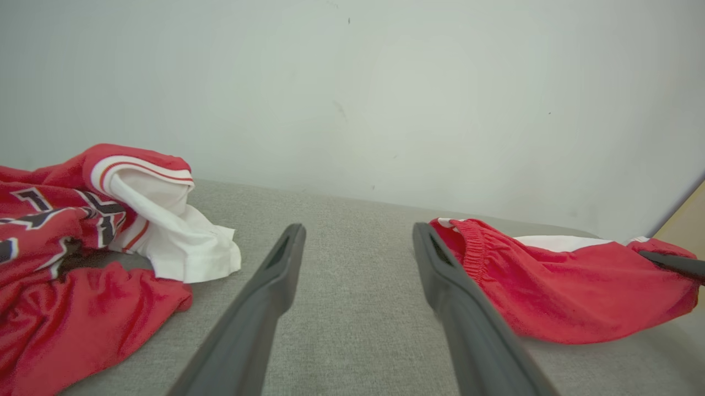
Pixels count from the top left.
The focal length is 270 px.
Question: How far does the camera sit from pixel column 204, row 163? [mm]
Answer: 592 mm

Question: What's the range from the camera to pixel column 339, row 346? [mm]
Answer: 192 mm

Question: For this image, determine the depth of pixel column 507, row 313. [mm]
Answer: 241 mm

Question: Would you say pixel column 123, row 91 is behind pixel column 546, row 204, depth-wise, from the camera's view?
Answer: nope

